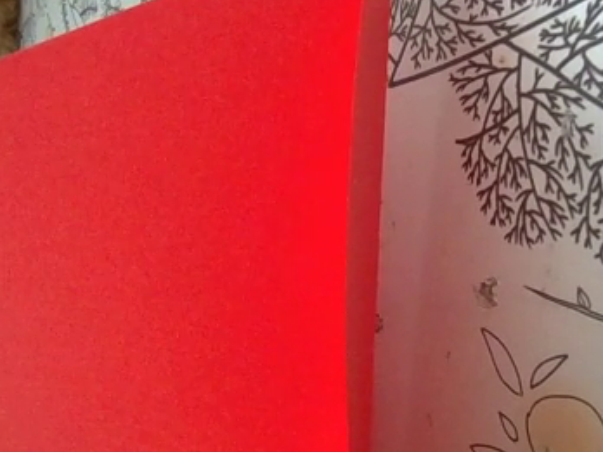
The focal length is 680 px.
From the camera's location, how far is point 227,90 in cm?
9.6

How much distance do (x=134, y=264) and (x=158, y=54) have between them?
30 millimetres

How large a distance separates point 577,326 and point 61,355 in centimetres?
7.4

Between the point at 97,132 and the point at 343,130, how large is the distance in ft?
0.114

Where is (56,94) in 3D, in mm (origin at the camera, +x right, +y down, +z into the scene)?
(-34, -19, 100)

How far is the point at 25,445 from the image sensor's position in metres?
0.107

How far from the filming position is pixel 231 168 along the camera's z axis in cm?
9.6

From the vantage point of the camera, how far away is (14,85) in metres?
0.100

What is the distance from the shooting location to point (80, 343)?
103 millimetres

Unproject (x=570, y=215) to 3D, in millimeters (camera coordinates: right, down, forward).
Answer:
(34, -1, 84)

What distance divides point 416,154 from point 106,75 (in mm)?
47

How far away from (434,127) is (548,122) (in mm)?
21

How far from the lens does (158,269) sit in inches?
3.91

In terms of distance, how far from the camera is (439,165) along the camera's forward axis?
0.103 m

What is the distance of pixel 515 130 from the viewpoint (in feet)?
0.297

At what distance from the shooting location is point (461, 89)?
0.098 metres

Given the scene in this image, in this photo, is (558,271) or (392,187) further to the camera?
(392,187)

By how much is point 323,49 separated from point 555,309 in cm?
4.6

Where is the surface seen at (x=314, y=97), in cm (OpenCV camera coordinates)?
(0.2, -1.7, 9.4)

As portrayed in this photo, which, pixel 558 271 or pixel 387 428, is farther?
pixel 387 428
